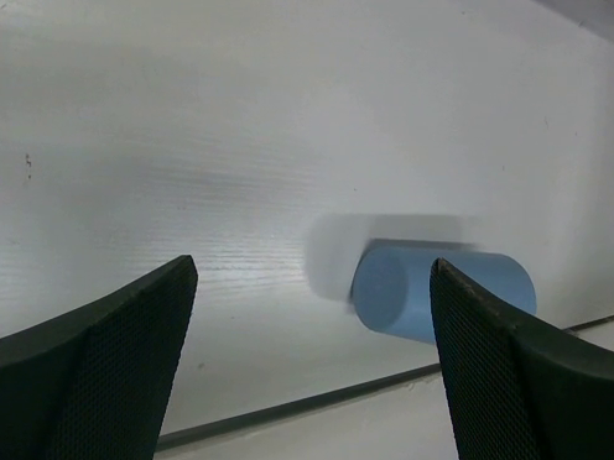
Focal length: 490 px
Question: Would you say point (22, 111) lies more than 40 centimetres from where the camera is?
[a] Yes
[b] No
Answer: [b] No

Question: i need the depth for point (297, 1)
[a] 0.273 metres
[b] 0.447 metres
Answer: [a] 0.273 metres

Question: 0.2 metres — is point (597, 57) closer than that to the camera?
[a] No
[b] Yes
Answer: [a] No

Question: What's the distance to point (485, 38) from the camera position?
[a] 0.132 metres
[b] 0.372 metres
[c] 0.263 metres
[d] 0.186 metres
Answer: [b] 0.372 metres

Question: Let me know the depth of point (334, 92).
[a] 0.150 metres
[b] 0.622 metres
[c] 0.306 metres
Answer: [c] 0.306 metres

